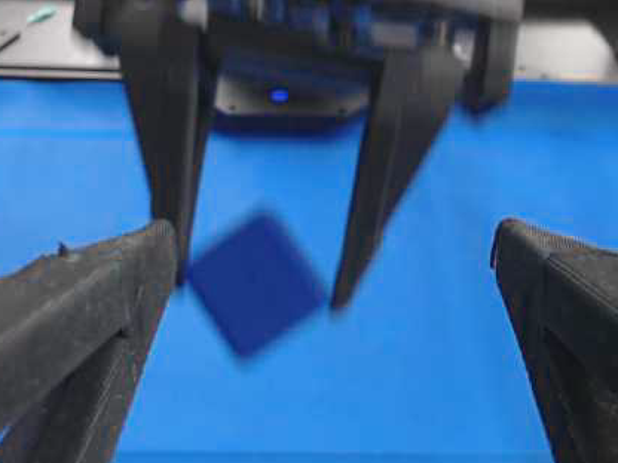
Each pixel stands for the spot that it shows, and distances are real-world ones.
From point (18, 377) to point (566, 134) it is 64.4 cm.
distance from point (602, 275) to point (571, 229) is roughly 51.6 cm
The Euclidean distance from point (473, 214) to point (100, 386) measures 51.2 cm.
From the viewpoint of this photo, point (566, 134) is 70.2 cm away.
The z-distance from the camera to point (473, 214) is 63.0 cm.
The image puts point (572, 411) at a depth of 13.3 cm.
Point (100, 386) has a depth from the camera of 13.9 cm.
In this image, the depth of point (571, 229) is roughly 62.3 cm.
